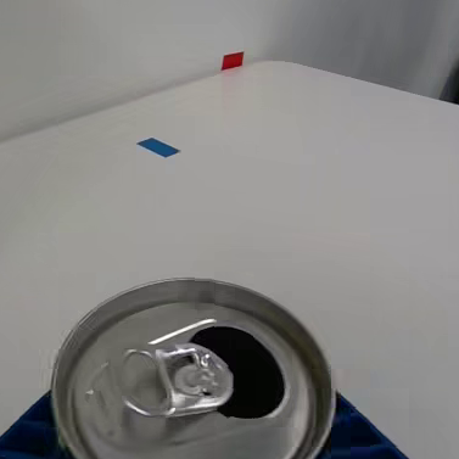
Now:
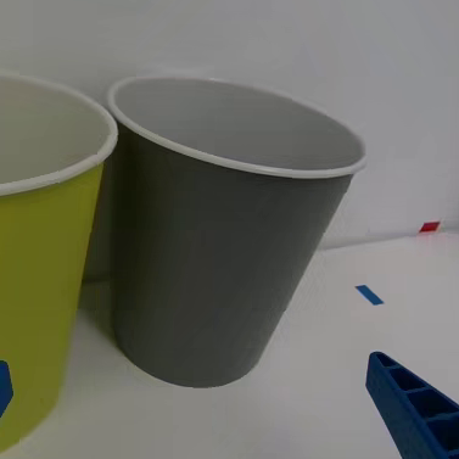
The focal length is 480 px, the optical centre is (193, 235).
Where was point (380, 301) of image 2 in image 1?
[174, 151]
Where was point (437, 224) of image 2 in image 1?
[241, 55]
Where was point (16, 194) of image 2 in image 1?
out of view
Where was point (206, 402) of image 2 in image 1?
out of view
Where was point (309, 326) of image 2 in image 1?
[62, 212]
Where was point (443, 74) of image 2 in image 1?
out of view
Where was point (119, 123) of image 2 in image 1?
out of view
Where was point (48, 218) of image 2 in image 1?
out of view
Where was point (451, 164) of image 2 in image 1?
out of view
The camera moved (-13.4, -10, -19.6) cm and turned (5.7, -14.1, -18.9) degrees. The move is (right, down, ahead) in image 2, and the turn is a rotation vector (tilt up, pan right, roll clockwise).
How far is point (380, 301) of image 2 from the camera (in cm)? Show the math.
In image 1: (174, 151)
Lens distortion: small
Without the rotation = (174, 151) rotated by (-5.7, 14.1, 18.9) degrees = (312, 215)
Parallax in y = 215 - 301 = -86 px
Pixels from centre = 215 - 235 = -20 px
Depth = (focal length · move down - pixels from centre · move ahead) / parallax = (480 · (-10) - (-20) · (-19.6)) / (-86) = (-4800 - 392) / (-86) = -5192 / (-86) = 60.4 cm
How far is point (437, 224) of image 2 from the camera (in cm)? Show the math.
In image 1: (241, 55)
Lens distortion: small
Without the rotation = (241, 55) rotated by (-5.7, 14.1, 18.9) degrees = (412, 142)
Parallax in y = 142 - 224 = -82 px
Pixels from centre = 142 - 235 = -93 px
Depth = (focal length · move down - pixels from centre · move ahead) / parallax = (480 · (-10) - (-93) · (-19.6)) / (-82) = (-4800 - 1822.8) / (-82) = -6622.8 / (-82) = 80.8 cm
